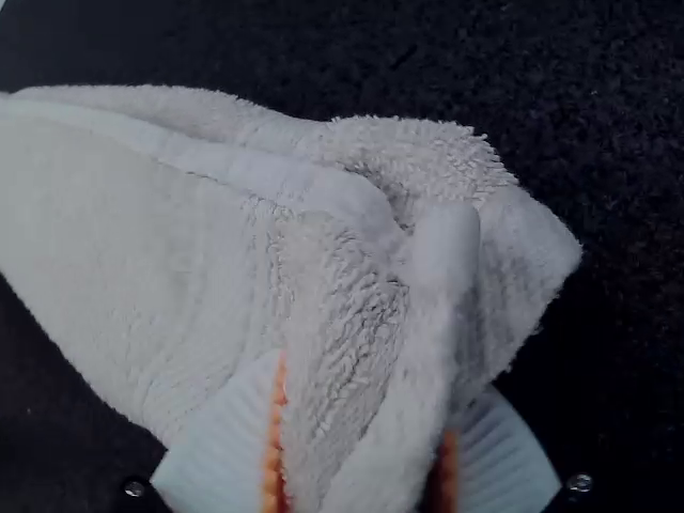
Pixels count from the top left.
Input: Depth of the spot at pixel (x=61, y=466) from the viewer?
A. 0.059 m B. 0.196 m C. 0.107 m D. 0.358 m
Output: B.
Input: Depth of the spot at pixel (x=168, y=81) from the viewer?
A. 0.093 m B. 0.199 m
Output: B.
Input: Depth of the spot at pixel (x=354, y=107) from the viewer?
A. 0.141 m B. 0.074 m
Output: A.
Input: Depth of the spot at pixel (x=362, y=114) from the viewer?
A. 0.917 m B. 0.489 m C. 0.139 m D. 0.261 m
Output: C.
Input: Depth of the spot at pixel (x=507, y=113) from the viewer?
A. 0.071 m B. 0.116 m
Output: B.
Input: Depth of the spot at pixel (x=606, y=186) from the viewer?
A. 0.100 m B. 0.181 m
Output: A.
